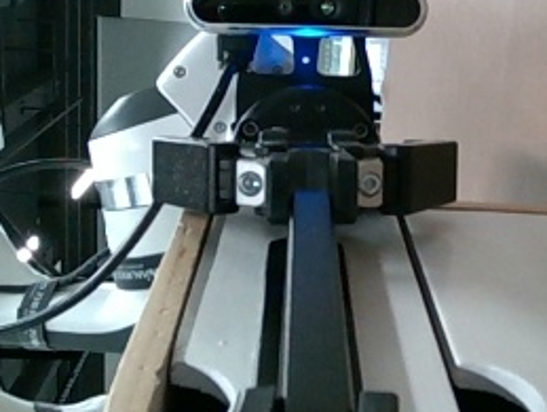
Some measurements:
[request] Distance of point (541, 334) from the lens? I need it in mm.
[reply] 259 mm
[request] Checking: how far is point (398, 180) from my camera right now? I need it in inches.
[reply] 12.7 in
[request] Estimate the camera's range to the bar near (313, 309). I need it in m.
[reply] 0.202 m
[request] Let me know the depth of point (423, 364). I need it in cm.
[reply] 23.4 cm
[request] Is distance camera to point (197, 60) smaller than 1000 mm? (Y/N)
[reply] Y
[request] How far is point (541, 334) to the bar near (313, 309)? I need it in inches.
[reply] 3.8 in
